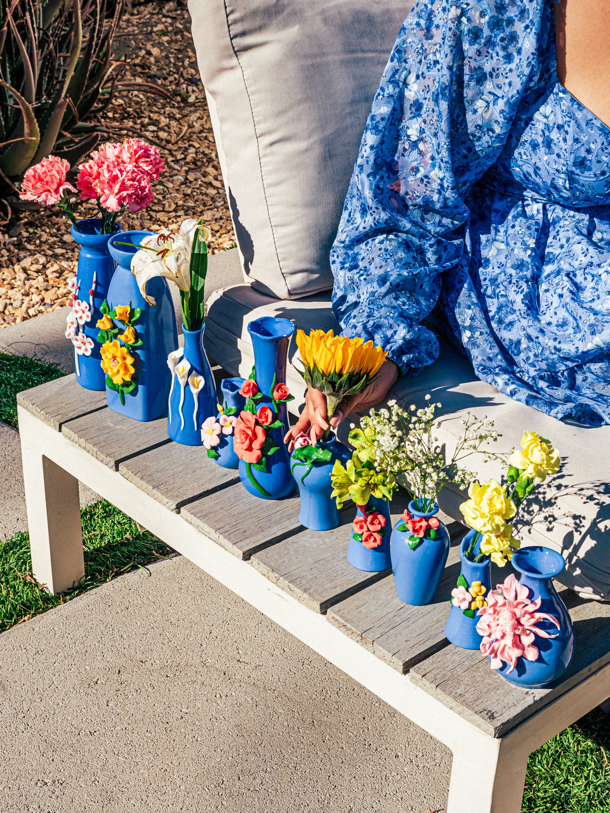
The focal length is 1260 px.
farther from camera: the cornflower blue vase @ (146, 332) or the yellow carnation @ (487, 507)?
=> The cornflower blue vase
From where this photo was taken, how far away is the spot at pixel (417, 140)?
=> Approximately 1.54m
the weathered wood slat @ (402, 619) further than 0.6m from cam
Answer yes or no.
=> Yes
